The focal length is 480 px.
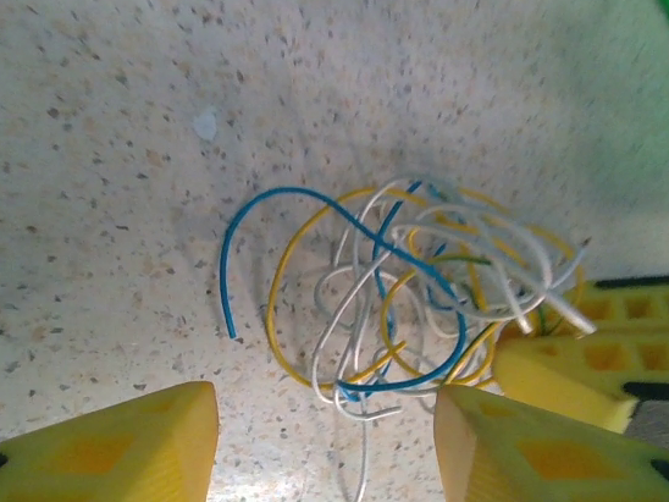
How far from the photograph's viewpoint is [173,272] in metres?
0.13

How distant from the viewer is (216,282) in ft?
0.46

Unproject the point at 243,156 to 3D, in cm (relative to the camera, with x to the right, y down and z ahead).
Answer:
(-2.8, -2.9, 14.5)

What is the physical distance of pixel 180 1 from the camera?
13.3cm

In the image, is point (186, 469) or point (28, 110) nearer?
point (186, 469)

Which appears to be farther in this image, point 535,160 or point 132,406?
point 535,160

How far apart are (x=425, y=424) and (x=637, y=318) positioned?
0.281ft

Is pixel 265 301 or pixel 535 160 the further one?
pixel 535 160

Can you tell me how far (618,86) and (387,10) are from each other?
16.8cm

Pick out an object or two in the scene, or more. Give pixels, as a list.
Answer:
- cables (398, 298)

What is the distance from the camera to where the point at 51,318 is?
0.12 m

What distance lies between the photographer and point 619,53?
26.9cm

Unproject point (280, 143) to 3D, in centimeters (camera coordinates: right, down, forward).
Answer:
(-1.8, -3.5, 15.2)

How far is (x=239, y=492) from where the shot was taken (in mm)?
147

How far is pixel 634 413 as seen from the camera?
0.391ft

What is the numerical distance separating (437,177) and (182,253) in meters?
0.10

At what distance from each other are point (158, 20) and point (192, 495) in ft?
0.39

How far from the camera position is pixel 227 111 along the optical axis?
0.14 meters
